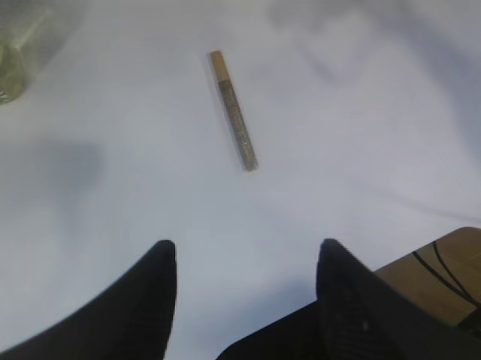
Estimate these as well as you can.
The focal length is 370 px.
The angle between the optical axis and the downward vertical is 15°.
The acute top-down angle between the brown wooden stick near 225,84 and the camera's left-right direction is 71°.
